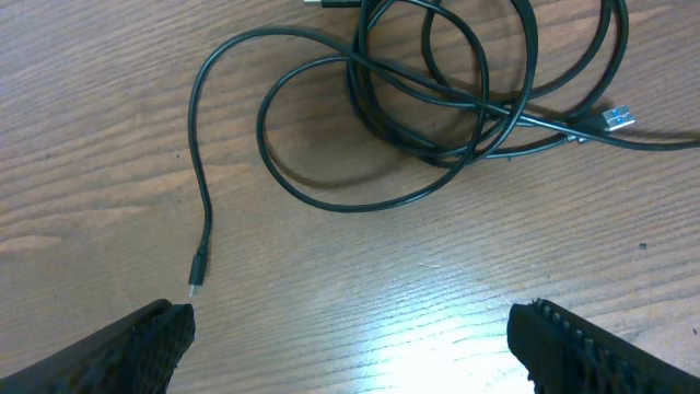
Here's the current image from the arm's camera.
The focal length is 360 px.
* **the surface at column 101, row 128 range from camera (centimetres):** 27.1
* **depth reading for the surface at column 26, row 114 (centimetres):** 28.1
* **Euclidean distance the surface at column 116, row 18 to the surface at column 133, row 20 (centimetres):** 1.5
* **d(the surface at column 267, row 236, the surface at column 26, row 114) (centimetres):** 22.4
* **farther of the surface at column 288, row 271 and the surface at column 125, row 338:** surface at column 288, row 271
